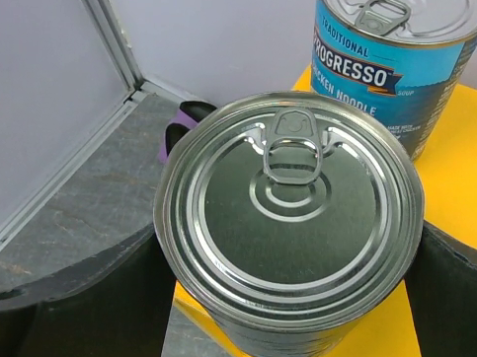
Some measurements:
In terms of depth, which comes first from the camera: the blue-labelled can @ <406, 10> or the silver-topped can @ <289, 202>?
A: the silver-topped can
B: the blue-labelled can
A
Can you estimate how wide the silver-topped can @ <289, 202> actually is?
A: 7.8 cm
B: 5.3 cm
A
